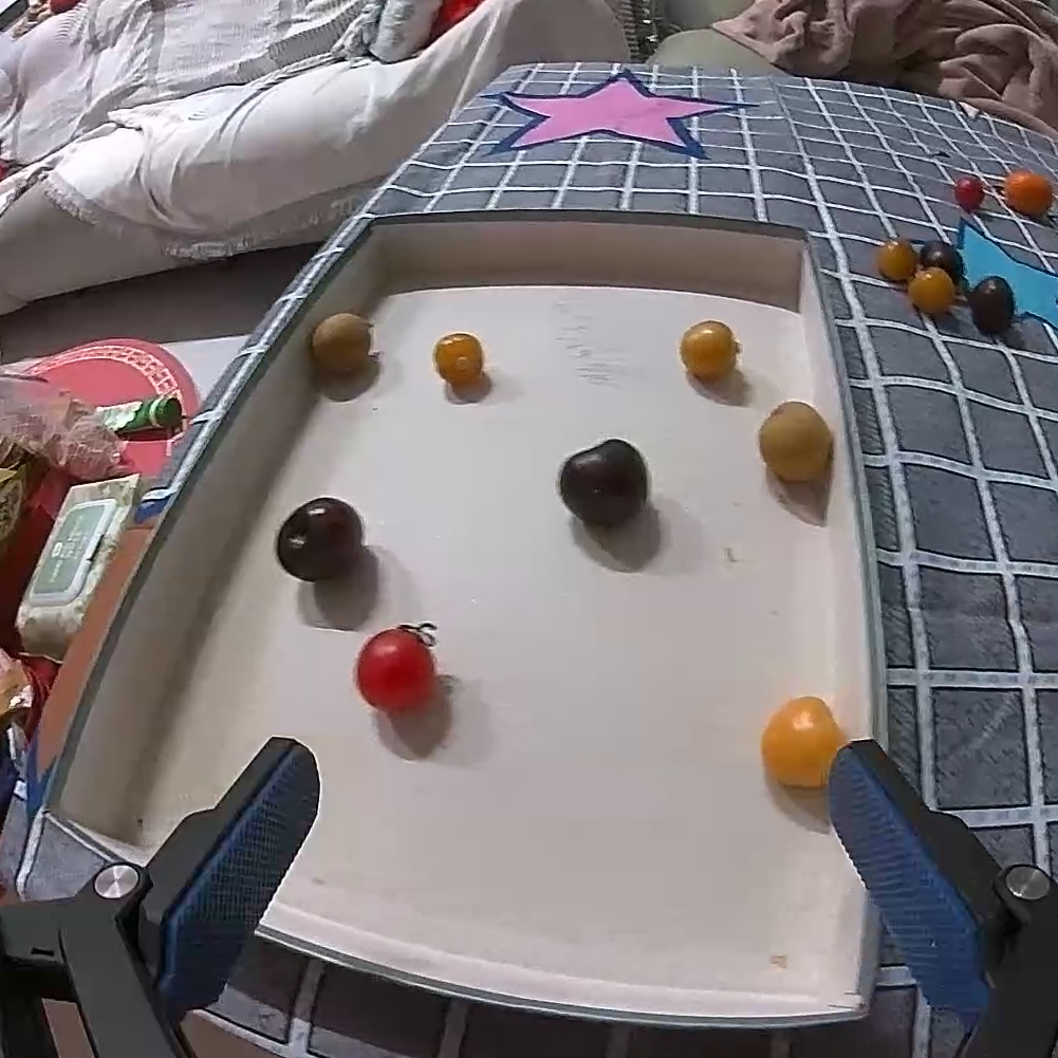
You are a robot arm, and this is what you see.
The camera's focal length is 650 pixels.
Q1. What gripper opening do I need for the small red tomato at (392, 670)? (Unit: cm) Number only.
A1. 2

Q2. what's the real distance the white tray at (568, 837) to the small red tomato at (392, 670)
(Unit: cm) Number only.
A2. 6

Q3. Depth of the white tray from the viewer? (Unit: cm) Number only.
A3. 15

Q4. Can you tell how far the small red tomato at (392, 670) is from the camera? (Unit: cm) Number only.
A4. 16

